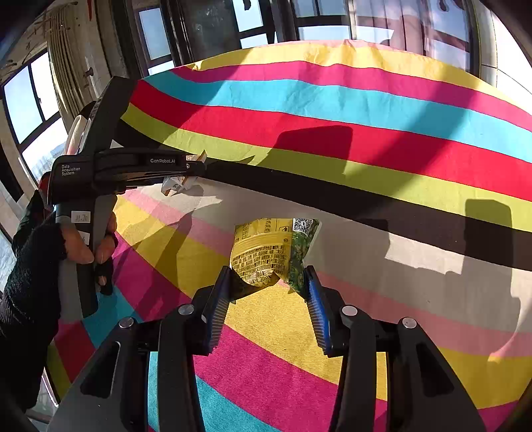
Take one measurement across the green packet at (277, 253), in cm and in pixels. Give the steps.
Real span ≈ 4.1 cm
Endpoints: (233, 246), (304, 258)
Apparent span = sqrt((304 - 233)^2 + (258 - 246)^2) = 72 px
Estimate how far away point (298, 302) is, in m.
0.133
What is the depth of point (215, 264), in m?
0.165
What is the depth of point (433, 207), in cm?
15.7
